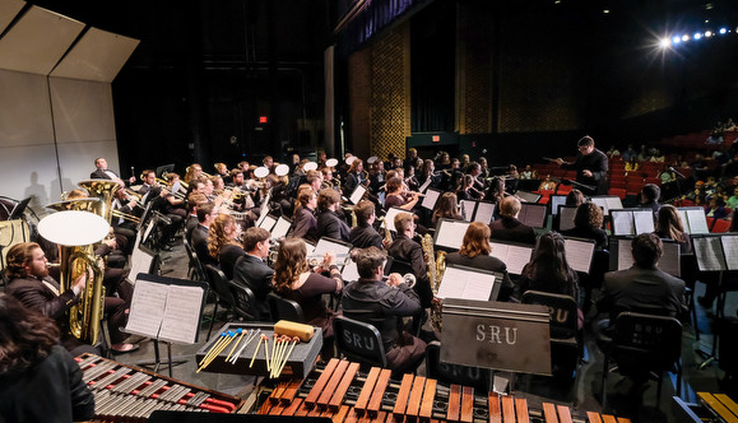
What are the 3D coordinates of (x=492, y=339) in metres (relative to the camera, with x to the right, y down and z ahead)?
(0.67, 0.70, 2.63)

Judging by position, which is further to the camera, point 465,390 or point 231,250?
point 231,250

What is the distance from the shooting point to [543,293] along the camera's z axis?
3968 millimetres

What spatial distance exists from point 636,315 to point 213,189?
6858mm

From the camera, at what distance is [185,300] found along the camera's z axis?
3.53 meters

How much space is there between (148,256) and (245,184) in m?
6.09

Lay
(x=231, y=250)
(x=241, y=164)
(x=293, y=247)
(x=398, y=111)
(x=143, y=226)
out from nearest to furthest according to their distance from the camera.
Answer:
(x=293, y=247)
(x=231, y=250)
(x=143, y=226)
(x=241, y=164)
(x=398, y=111)

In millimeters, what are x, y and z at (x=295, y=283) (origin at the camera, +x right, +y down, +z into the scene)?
(-613, 595, 4011)

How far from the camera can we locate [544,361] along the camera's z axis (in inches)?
98.9

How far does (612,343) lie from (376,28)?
325 inches

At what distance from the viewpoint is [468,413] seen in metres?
2.57

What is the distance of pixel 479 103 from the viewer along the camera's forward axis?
17.0m

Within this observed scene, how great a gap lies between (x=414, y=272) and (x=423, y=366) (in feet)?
3.06

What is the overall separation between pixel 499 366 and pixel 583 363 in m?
2.53

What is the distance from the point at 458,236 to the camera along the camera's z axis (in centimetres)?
556

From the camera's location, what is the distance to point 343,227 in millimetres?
6344

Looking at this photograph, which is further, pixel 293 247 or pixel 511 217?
pixel 511 217

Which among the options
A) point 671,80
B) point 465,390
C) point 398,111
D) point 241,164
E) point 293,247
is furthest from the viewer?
point 671,80

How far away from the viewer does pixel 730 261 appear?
4.80m

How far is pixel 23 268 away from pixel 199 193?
10.3ft

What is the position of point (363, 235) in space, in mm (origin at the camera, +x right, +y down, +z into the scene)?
(-61, 270, 5541)

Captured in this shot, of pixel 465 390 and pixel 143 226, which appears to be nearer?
pixel 465 390

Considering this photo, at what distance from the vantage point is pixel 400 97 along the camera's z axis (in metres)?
15.7
